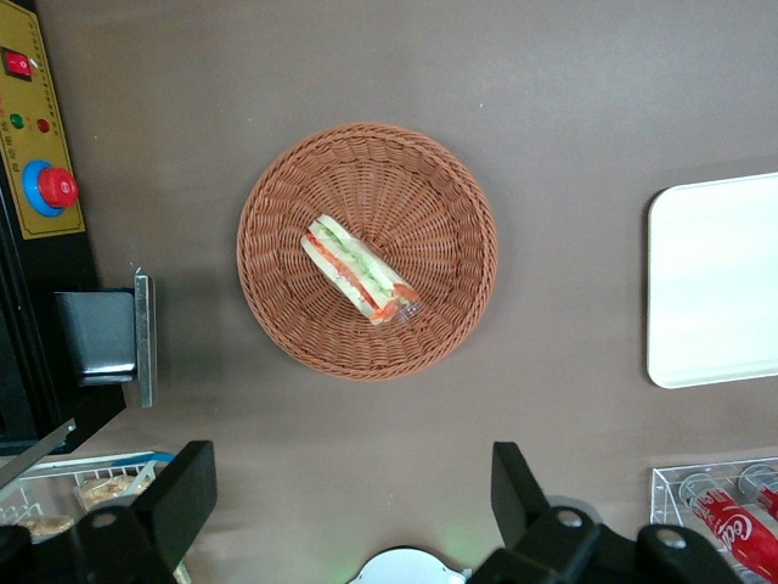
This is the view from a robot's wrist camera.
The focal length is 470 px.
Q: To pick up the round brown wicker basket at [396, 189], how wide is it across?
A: 29.0cm
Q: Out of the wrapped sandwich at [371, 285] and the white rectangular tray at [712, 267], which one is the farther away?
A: the white rectangular tray
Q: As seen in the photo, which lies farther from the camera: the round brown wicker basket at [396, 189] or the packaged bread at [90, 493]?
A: the packaged bread
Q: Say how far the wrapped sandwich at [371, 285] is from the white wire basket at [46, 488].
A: 58.2cm
